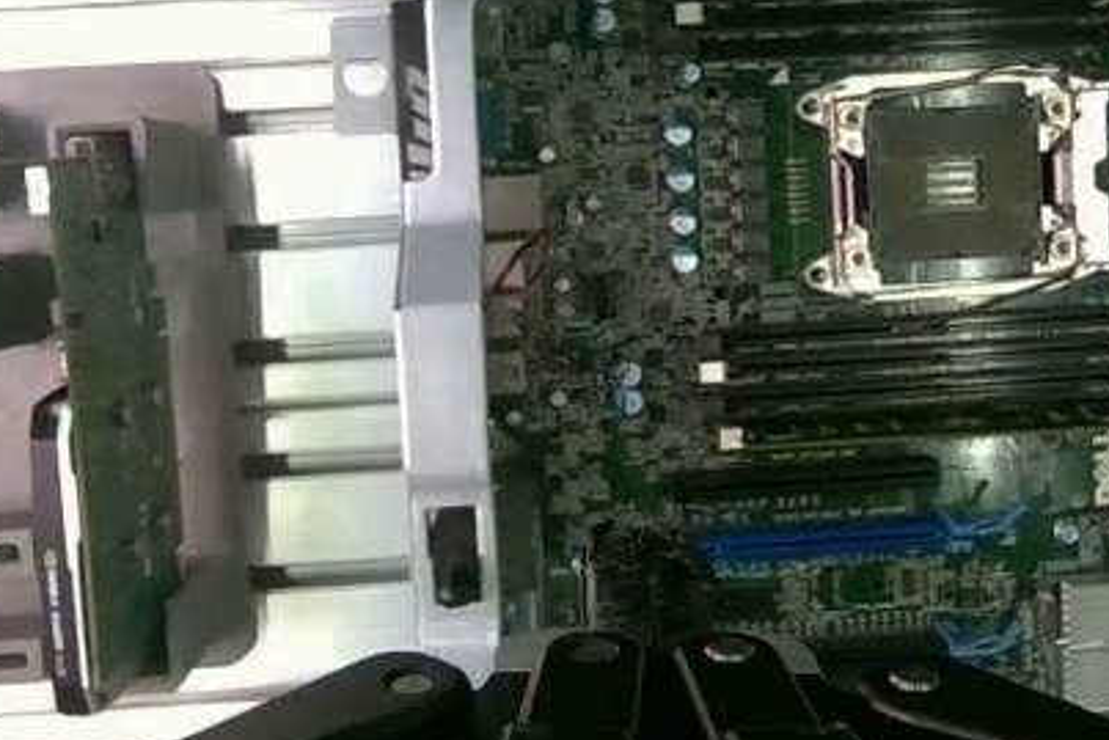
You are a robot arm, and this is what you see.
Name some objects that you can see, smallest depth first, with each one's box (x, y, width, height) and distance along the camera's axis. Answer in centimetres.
1. blue plastic part: [476, 91, 30, 63]; 35.1 cm
2. blue plastic part: [936, 616, 88, 47]; 36.2 cm
3. blue plastic part: [693, 506, 333, 61]; 36.3 cm

